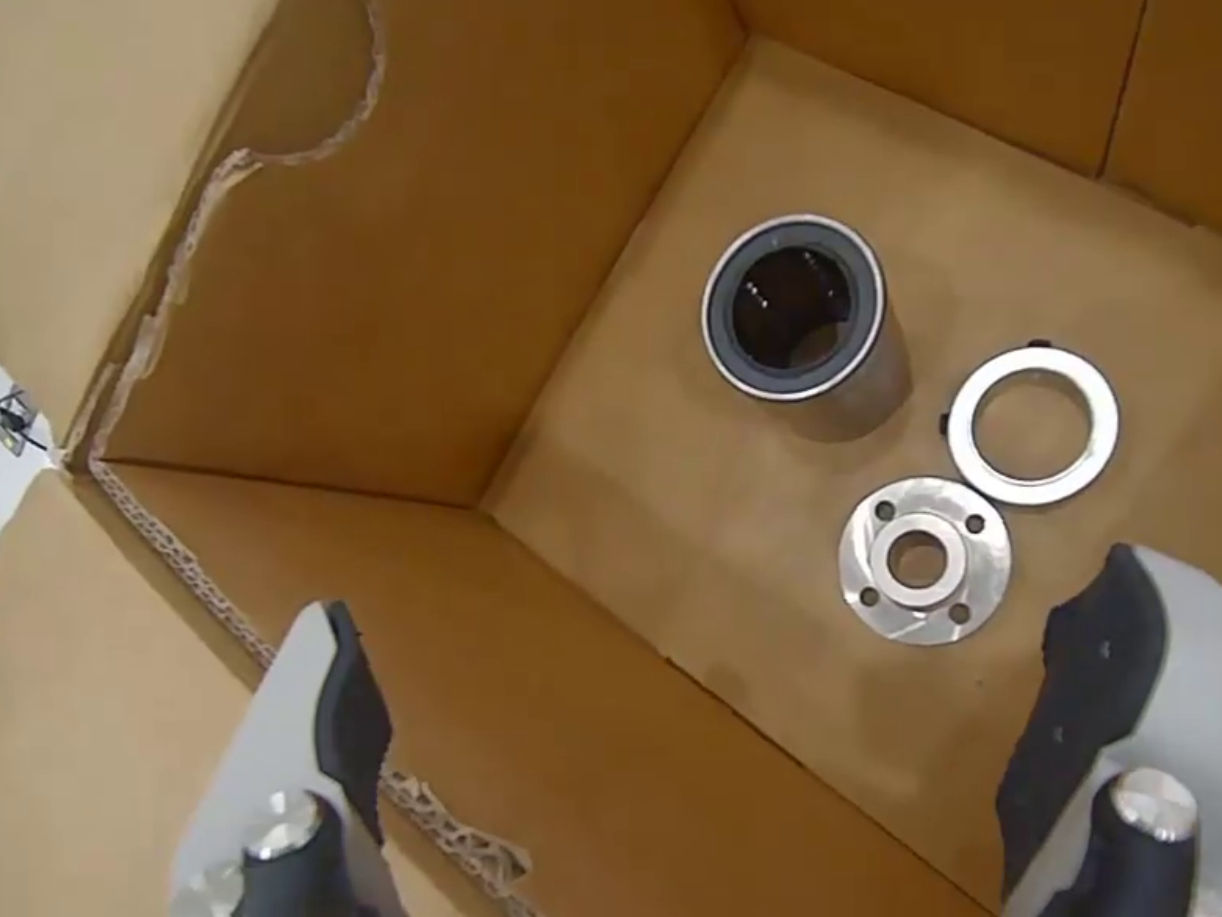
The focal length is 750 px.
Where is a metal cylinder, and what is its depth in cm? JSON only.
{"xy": [798, 329], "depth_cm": 24.1}
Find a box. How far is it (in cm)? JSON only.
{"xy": [348, 151], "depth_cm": 18.8}
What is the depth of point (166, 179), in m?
0.17
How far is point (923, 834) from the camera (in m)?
0.26
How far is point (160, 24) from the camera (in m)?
0.17
